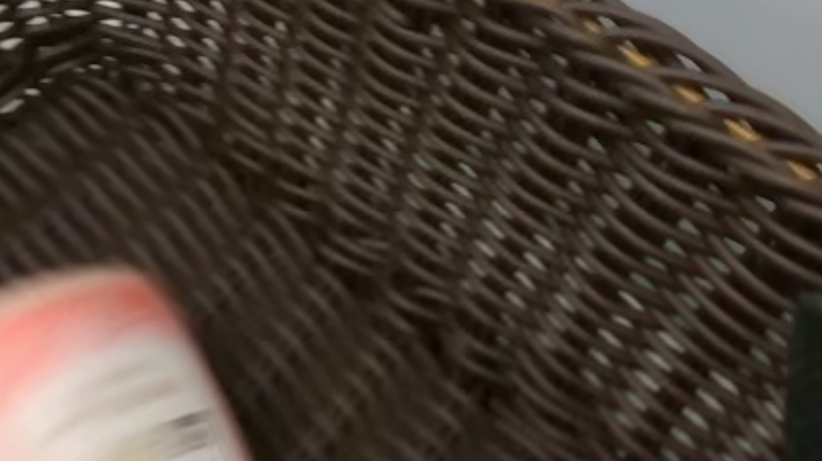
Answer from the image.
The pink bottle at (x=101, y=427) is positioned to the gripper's left.
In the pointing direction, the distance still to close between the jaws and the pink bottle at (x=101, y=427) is 12 cm.
